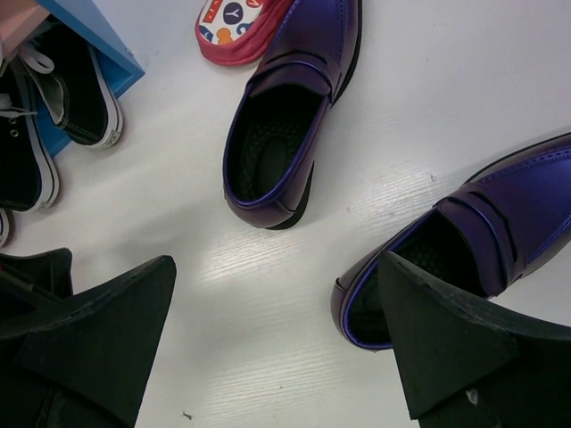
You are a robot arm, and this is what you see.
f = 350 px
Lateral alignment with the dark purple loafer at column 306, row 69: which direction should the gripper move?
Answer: right
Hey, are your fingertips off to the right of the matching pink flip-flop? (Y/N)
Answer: Y
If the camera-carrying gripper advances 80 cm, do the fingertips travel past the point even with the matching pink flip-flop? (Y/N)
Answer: Y
